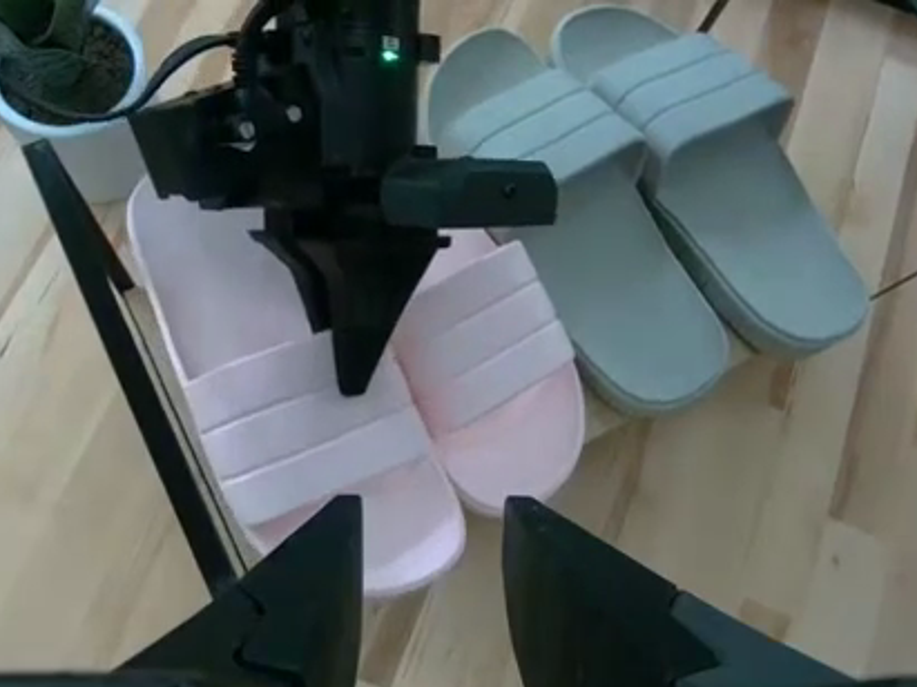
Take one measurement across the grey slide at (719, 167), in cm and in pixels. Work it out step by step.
Actual size ≈ 9.5 cm
Edges: (653, 210), (781, 128)
Size in the image = sqrt((781 - 653)^2 + (210 - 128)^2) = 152 px
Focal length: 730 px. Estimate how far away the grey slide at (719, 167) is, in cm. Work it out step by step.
Depth = focal length * actual size / size in the image = 730 * 9.5 / 152 = 45.6 cm
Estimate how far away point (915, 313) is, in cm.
50.6
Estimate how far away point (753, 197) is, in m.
0.435
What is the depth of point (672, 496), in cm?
45.6
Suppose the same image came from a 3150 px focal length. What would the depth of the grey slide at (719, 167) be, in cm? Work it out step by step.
Depth = focal length * actual size / size in the image = 3150 * 9.5 / 152 = 196.9 cm
